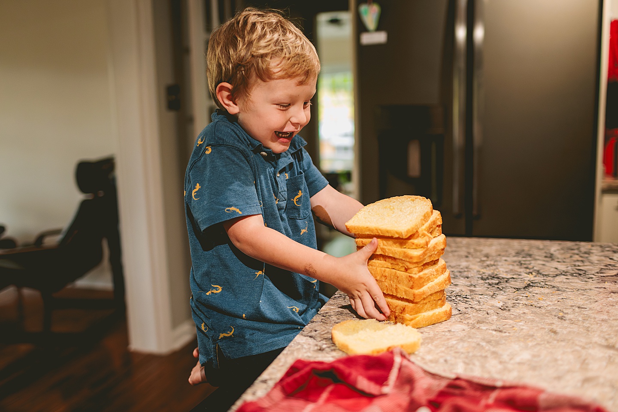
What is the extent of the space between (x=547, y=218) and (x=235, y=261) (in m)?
1.92

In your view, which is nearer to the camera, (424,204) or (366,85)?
(424,204)

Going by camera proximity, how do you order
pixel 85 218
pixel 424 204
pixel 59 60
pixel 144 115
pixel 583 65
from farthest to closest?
pixel 59 60 → pixel 85 218 → pixel 144 115 → pixel 583 65 → pixel 424 204

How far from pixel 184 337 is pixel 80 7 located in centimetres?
317

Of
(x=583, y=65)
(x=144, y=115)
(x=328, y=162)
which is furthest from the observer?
(x=328, y=162)

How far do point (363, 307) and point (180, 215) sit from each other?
233cm

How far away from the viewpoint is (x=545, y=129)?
2.21 metres

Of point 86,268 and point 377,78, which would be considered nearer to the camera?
point 377,78

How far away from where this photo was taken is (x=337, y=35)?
26.2 feet

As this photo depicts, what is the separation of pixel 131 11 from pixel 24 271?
1.82 meters

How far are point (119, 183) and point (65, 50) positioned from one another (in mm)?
2278

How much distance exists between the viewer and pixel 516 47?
7.18 feet

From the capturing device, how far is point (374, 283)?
0.80 metres

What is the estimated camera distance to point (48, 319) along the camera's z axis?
2.89 m

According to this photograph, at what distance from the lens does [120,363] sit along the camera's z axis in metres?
2.68

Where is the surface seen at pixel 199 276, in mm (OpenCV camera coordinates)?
(-245, 158, 970)

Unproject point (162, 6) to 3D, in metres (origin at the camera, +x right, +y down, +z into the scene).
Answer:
(-0.89, -1.21, 2.64)

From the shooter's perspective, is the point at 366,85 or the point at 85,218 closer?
the point at 366,85

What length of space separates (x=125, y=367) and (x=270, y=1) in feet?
7.99

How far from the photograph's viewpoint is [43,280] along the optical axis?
2928 millimetres

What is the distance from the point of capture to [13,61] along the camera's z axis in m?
4.29

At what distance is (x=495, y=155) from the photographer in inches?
90.0

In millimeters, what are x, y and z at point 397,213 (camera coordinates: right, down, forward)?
(176, 16, 863)
